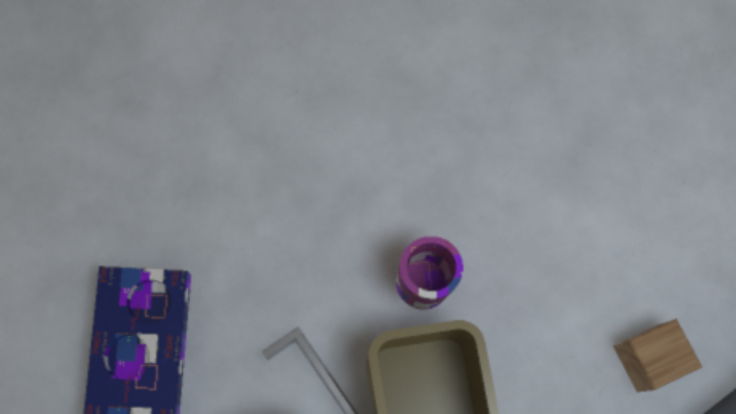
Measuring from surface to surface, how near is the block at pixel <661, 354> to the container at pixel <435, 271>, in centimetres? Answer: 12.4 centimeters.
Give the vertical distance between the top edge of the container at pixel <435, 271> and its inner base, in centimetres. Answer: 5.5 centimeters.
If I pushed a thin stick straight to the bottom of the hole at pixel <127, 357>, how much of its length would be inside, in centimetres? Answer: 0.8 centimeters.
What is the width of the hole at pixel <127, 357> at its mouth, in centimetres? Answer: 3.3 centimeters.
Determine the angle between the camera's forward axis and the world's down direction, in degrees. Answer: 15°.
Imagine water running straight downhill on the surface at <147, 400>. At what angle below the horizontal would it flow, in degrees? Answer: 0°.
